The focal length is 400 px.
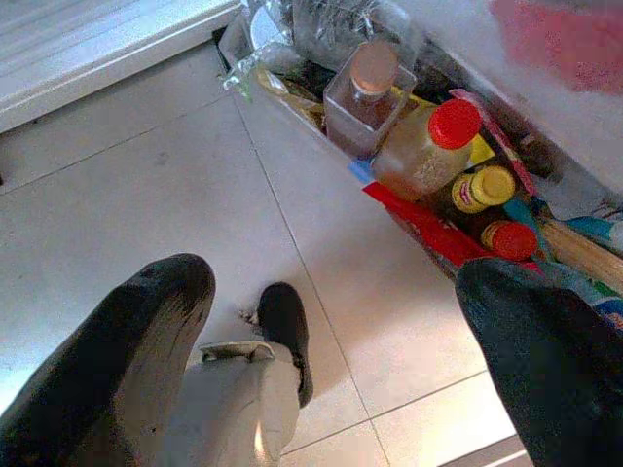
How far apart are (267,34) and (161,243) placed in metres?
0.38

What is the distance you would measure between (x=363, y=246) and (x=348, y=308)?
10.6 centimetres

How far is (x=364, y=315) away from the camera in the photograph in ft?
2.13

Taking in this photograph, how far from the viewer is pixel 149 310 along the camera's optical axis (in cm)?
7.2

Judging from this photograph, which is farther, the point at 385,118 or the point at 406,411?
the point at 406,411

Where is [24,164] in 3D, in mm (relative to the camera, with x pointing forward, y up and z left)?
(664, 109, 485)

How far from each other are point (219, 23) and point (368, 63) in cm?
44.3

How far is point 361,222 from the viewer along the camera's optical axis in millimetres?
650

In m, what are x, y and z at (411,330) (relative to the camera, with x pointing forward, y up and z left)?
(0.652, -0.167, -0.164)

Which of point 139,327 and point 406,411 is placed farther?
point 406,411

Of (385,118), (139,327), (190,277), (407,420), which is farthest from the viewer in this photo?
(407,420)

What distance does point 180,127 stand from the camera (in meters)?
0.66

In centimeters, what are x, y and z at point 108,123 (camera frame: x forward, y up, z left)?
(65.9, 17.9, 34.1)

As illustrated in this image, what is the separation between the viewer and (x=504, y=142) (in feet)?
1.14

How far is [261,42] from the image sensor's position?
0.48m

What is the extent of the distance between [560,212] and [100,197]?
665 millimetres

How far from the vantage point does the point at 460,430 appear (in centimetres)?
64.1

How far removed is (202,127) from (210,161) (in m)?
0.06

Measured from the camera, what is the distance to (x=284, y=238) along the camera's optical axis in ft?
2.18

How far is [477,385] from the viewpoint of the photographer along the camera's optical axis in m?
0.64

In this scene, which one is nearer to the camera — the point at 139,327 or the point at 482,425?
the point at 139,327

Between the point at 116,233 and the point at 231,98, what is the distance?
299 mm

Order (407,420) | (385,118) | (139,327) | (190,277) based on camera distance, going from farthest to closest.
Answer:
(407,420)
(385,118)
(190,277)
(139,327)
